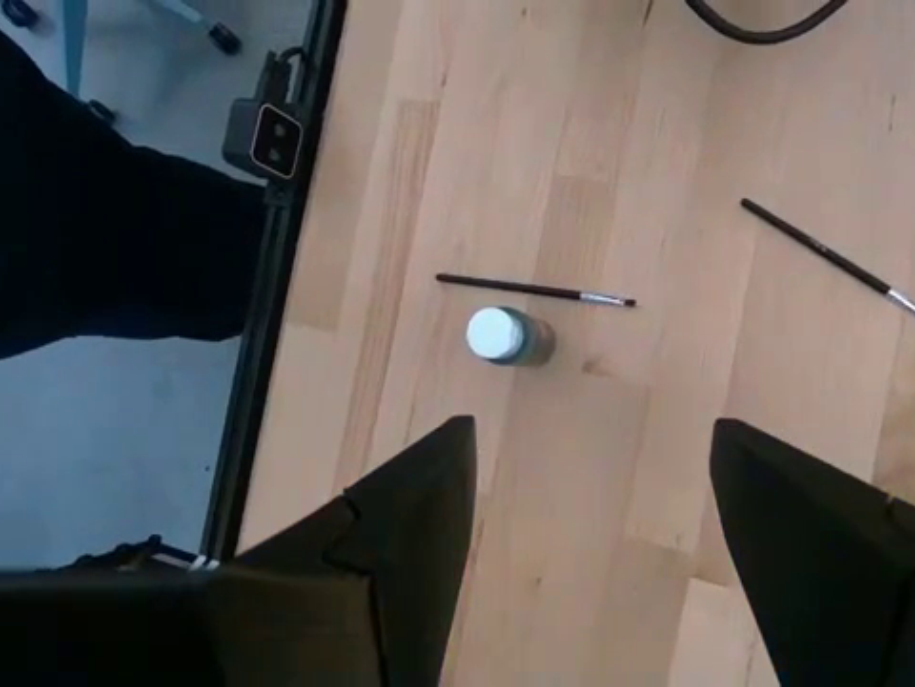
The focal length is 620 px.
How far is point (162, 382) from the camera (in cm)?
150.2
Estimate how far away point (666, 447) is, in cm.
40.5
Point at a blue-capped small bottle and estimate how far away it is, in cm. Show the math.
Pixel: (509, 336)
Opposite edges: (510, 308), (510, 365)
Apparent size = 365 - 308 = 57 px
Physical size ~ 3.2 cm
Depth = focal length * physical size / apparent size = 620 * 3.2 / 57 = 34.8 cm
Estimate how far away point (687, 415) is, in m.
0.403
